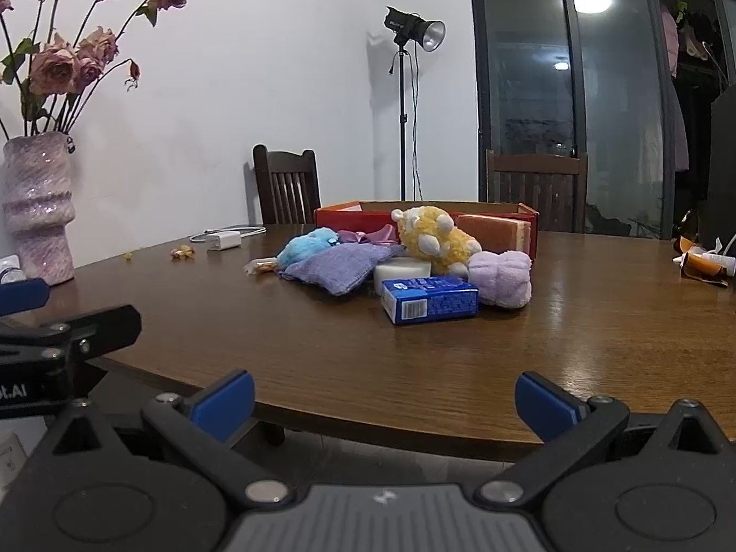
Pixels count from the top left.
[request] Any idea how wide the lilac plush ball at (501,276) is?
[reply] 5.6 centimetres
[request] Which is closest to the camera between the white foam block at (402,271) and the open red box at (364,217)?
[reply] the white foam block
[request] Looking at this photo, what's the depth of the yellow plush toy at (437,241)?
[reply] 40.1 centimetres
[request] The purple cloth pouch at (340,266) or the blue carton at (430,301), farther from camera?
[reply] the purple cloth pouch
